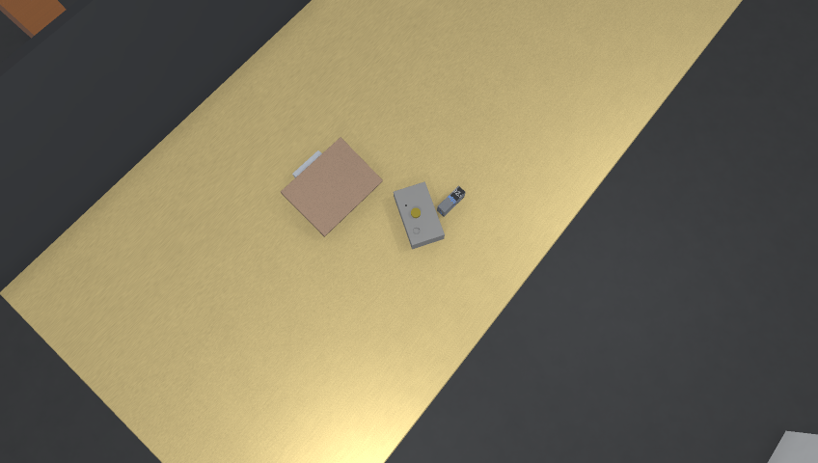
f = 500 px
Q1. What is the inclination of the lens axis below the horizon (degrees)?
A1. 73

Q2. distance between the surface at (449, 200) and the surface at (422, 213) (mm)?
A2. 65

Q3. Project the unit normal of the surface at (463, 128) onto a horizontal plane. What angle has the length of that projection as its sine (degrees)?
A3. 0

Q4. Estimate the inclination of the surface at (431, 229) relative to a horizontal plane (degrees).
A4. 0

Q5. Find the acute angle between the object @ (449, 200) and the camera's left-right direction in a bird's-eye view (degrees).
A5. 45

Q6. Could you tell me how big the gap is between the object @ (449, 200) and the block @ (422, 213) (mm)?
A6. 7

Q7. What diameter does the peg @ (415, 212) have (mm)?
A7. 21

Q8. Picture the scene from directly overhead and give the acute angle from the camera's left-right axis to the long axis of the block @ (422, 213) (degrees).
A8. 72

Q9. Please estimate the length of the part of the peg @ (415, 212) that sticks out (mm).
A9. 7

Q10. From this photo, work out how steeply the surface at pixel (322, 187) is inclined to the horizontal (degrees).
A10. 16

